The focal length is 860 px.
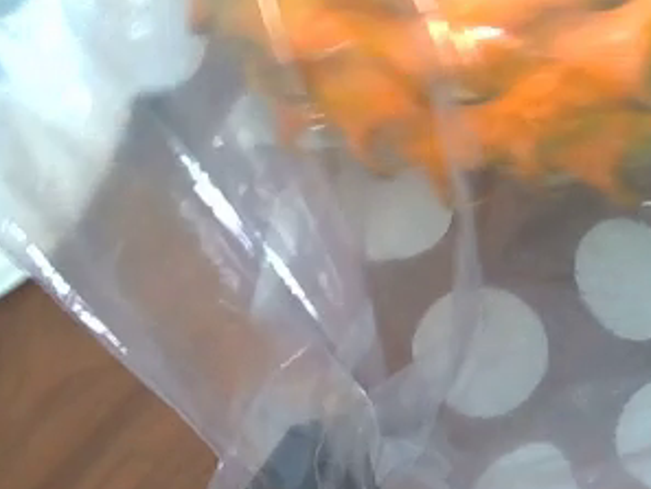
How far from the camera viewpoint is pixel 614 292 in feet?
0.689

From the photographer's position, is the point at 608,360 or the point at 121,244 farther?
the point at 121,244

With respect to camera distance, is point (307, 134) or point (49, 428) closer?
point (307, 134)

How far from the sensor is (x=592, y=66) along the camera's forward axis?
0.198m

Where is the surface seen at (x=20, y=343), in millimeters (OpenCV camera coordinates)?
(-94, 31, 267)

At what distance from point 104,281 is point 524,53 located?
125 mm

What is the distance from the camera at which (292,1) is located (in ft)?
0.699

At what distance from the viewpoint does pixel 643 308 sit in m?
0.209

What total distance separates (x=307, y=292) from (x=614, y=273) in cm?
7.8

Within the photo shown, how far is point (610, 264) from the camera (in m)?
0.209

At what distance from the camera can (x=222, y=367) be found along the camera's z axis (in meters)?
0.230

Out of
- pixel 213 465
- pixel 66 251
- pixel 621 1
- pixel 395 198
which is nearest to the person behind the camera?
pixel 621 1

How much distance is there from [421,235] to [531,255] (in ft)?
0.091

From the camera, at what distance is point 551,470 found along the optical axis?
0.214m

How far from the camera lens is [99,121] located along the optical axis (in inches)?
9.07

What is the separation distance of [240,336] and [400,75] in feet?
0.259

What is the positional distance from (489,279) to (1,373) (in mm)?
157

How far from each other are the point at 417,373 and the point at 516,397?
2.6 centimetres

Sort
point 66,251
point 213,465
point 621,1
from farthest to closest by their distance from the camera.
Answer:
point 213,465
point 66,251
point 621,1

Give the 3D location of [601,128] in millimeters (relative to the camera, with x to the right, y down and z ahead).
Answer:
(66, -27, 201)

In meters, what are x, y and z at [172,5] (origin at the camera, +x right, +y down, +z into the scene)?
(-0.038, -0.060, 0.223)

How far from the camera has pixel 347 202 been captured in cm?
21.9

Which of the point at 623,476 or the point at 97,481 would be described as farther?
the point at 97,481
